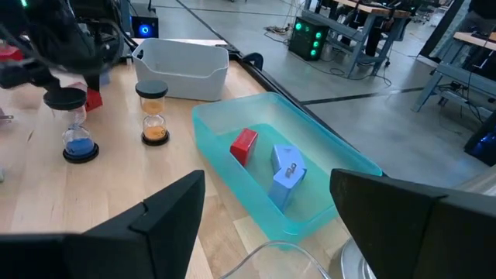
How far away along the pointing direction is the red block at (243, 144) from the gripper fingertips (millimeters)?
261
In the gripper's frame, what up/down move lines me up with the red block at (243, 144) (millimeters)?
down 88
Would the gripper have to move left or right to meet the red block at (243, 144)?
left
